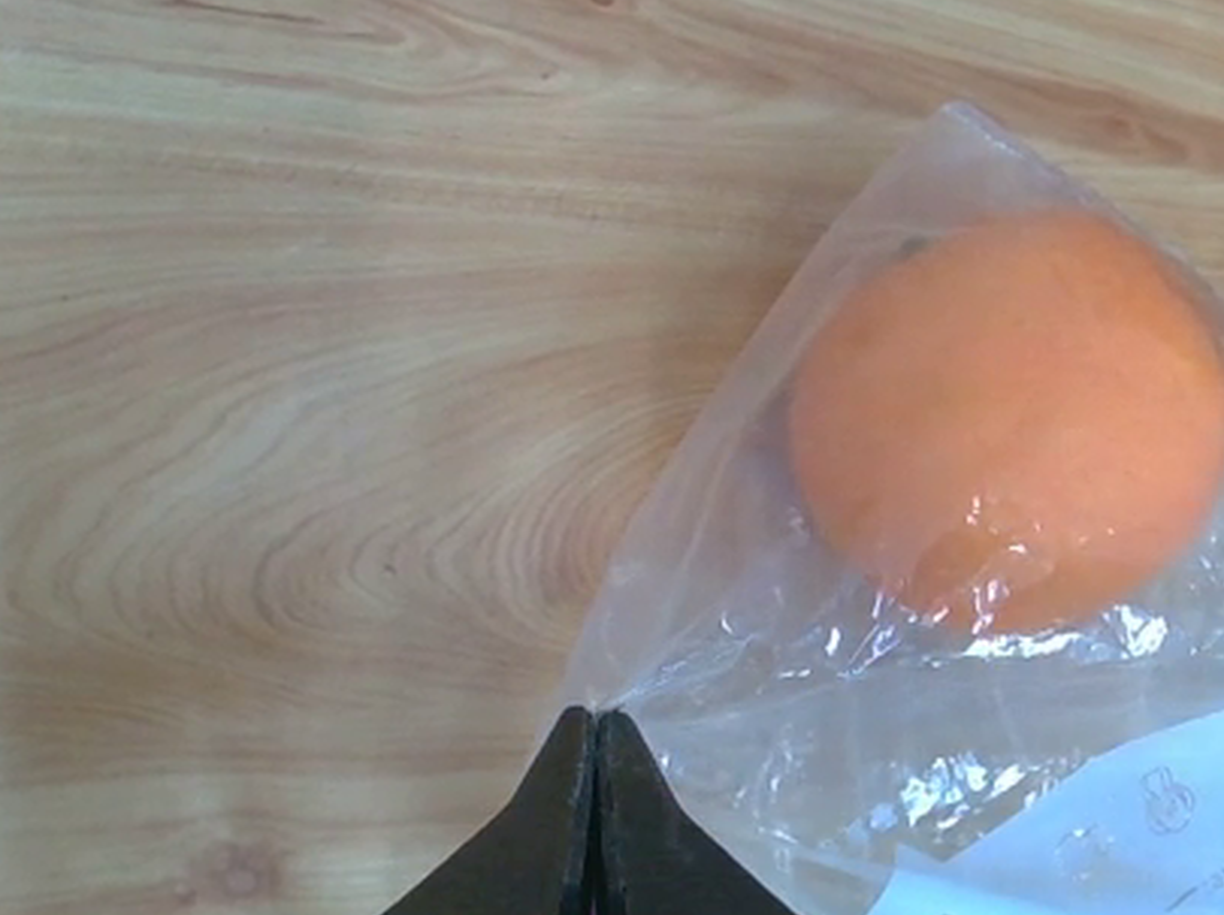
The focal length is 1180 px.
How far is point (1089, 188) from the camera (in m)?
0.27
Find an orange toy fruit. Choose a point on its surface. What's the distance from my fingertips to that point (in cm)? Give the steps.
Where the fingertips would meet: at (594, 745), depth ≈ 14.9 cm
Orange toy fruit: at (1016, 415), depth ≈ 19.2 cm
Ahead = object depth - fingertip depth = 19.2 - 14.9 = 4.3 cm
Right of the fingertips ≈ 6.9 cm
Down from the fingertips ≈ -4.8 cm
Distance = sqrt(ahead^2 + right^2 + down^2) = sqrt(4.3^2 + 6.9^2 + (-4.8)^2) = 9.4 cm
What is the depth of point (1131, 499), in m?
0.19
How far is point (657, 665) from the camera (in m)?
0.22
